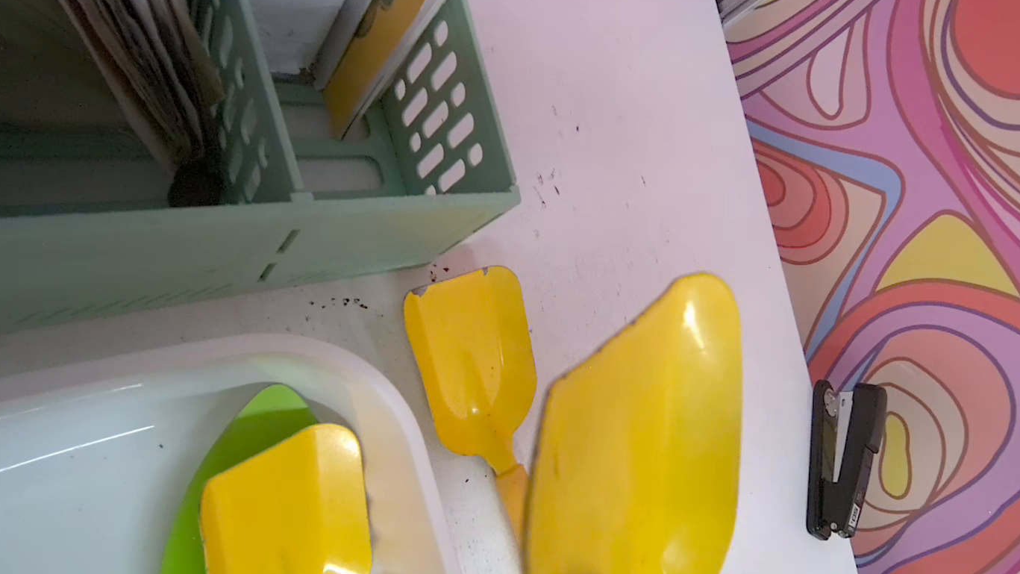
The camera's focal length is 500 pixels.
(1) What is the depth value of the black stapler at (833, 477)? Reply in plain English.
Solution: Measured from the camera, the black stapler at (833, 477) is 508 millimeters away.
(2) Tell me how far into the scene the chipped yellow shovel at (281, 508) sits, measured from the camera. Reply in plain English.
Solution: The chipped yellow shovel at (281, 508) has a depth from the camera of 182 millimeters.
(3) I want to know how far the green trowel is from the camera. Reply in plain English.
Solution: The camera sees the green trowel at a depth of 200 millimeters.
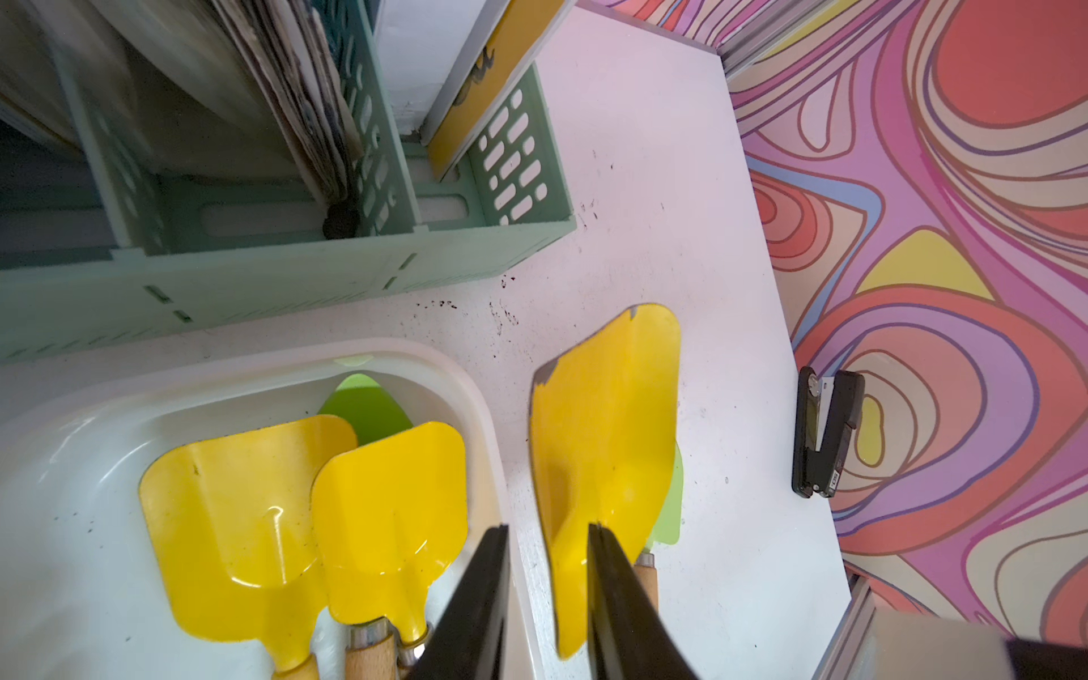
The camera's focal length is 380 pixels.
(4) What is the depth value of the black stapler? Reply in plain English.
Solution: Measured from the camera, the black stapler is 477 millimeters away.
